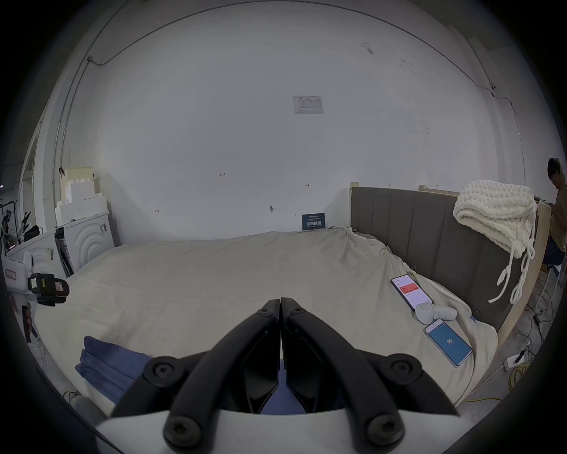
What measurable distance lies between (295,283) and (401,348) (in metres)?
0.40

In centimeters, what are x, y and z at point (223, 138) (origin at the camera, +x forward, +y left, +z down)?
(107.8, 44.6, -65.9)

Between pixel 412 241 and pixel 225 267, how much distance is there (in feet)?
2.60

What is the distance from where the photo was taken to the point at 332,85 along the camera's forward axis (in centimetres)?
100.8

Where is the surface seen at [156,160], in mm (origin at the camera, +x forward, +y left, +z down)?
(1064, 1055, -560)

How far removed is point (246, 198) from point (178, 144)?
2.391 feet

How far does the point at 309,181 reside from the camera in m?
1.20

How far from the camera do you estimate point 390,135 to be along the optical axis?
3.701ft

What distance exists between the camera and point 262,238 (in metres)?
1.11

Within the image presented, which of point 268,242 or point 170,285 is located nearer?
point 170,285

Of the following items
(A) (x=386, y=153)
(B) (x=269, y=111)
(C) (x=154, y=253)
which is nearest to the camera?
(C) (x=154, y=253)

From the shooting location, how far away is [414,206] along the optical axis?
51.5cm

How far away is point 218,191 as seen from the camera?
3.844 feet

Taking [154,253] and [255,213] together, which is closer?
[154,253]

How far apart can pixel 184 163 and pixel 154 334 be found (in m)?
1.19

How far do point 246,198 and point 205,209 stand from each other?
13.24 inches

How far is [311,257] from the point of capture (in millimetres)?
762

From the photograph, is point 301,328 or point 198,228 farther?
point 198,228

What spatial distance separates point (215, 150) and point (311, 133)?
72.9 centimetres

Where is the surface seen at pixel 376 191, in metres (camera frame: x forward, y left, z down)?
(0.796, -0.495, -0.194)

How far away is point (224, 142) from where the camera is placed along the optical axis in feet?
3.57

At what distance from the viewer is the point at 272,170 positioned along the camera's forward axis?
1163mm

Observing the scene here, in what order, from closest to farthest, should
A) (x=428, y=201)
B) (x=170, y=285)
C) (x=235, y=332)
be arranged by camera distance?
(x=235, y=332), (x=428, y=201), (x=170, y=285)
